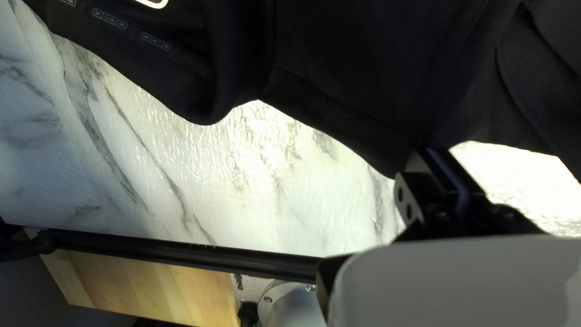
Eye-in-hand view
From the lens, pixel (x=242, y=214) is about 0.313 m away.
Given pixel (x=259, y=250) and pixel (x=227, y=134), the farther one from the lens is pixel (x=259, y=250).
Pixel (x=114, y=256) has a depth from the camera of 0.408 m.
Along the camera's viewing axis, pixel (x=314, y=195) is 0.284 m out.
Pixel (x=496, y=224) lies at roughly 0.105 m from the camera.
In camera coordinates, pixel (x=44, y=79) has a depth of 0.285 m.
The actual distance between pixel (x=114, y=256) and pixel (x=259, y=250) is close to 0.205 m.
